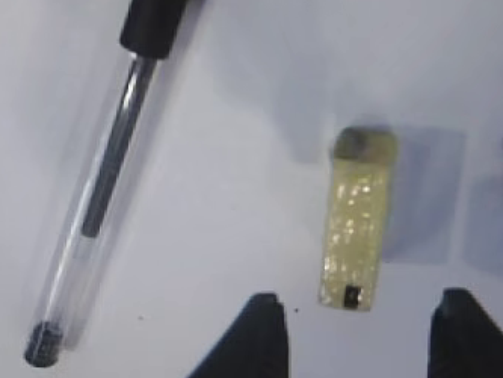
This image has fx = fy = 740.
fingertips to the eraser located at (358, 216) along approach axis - 26 millimeters
